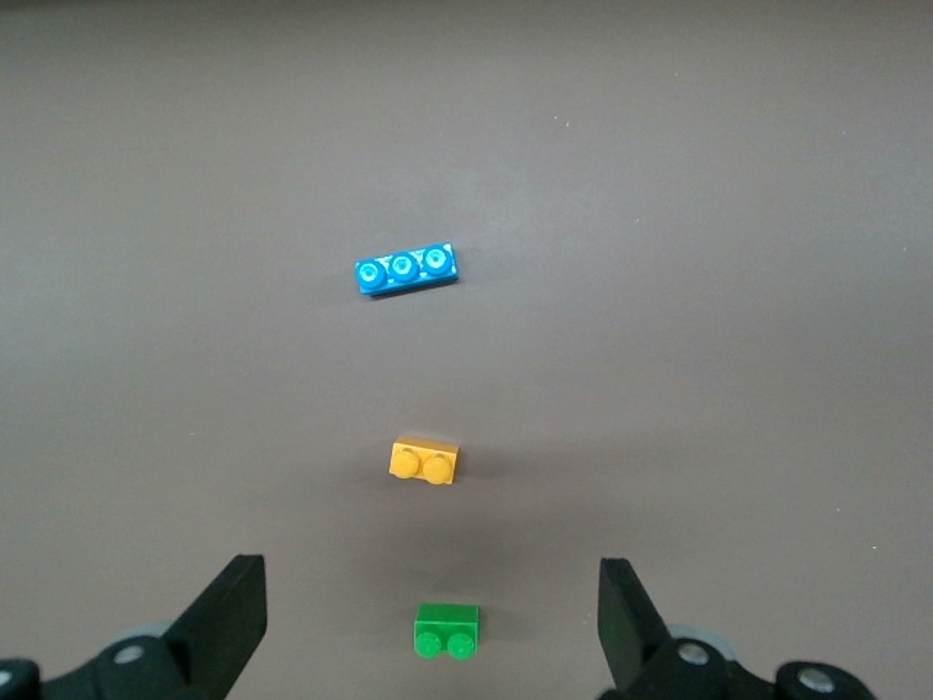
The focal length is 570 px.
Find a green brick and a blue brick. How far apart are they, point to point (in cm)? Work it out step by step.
Green brick: pixel (446, 633), depth ~ 55.1 cm
Blue brick: pixel (408, 270), depth ~ 53.4 cm
Offset in the image plane ~ 35.5 cm
Depth offset = 55.1 - 53.4 = 1.7 cm
Straight-line distance = sqrt(offset in the image plane**2 + depth offset**2) = sqrt(35.5**2 + 1.7**2) = 35.5 cm
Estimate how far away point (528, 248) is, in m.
0.572
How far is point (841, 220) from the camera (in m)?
0.561
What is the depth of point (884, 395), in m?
0.569
